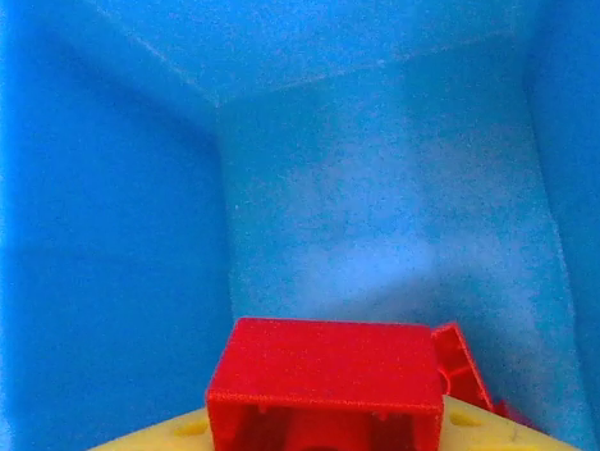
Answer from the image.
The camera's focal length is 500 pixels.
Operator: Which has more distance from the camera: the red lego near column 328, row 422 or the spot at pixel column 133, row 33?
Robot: The spot at pixel column 133, row 33.
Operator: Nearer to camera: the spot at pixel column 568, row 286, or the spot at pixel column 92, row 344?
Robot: The spot at pixel column 92, row 344.
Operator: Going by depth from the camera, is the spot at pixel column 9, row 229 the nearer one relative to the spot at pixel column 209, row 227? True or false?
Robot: True.
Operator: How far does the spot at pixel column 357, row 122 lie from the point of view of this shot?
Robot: 20.1 cm.
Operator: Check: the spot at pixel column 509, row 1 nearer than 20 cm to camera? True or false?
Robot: True.
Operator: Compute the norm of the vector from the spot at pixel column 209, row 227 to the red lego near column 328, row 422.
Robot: 13.9 cm.
